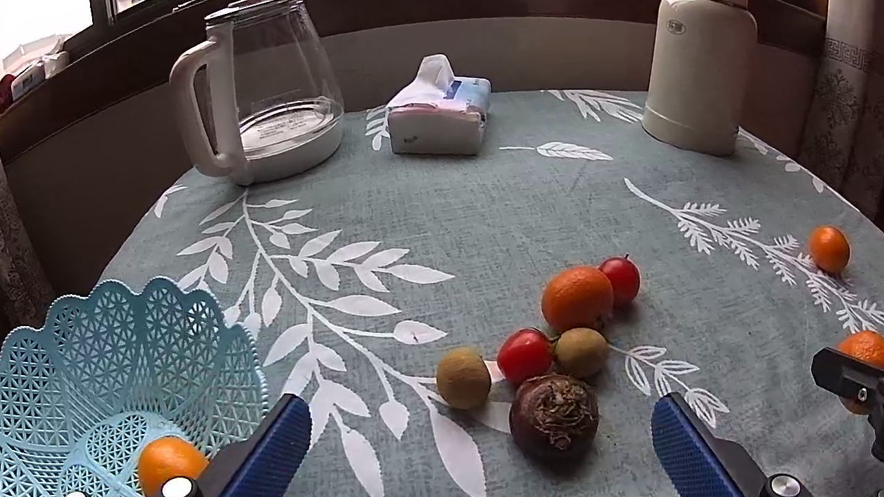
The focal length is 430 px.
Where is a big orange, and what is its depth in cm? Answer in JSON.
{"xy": [576, 298], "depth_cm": 21.6}
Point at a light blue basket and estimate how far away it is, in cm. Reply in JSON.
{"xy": [118, 370], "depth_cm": 18.6}
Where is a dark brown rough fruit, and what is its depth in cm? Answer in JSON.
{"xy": [553, 414], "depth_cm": 17.4}
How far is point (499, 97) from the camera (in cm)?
53.9
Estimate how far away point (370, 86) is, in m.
0.61
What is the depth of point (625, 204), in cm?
33.4
